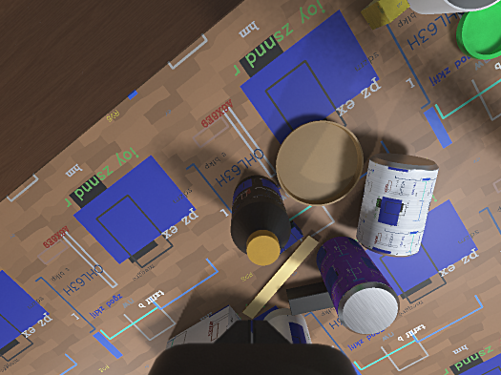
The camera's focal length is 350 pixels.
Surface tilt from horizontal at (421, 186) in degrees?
12 degrees
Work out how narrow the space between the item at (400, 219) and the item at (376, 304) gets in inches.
0.3in
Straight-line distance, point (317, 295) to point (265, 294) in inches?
2.9in
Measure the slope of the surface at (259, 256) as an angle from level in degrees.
0 degrees
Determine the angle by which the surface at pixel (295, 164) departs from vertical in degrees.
90 degrees
